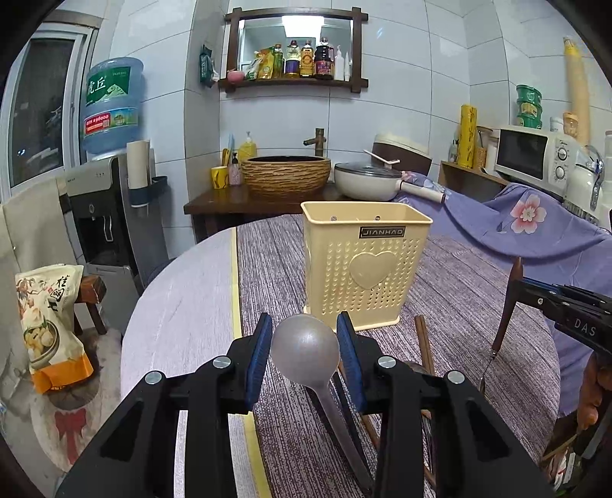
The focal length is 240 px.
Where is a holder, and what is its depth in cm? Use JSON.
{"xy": [365, 266], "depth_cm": 24.5}
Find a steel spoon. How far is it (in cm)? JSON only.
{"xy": [305, 349], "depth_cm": 11.3}
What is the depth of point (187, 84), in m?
0.654
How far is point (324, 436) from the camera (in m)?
0.171
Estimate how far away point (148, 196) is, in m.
0.666
